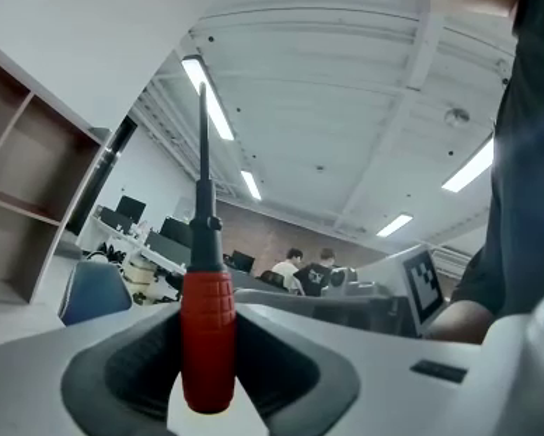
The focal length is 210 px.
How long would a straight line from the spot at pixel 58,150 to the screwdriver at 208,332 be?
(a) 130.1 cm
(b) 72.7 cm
(b)
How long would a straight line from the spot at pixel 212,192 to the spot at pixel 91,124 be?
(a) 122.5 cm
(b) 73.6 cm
(b)
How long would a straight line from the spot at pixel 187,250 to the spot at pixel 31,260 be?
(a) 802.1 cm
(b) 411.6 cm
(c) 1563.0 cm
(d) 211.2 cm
(d)
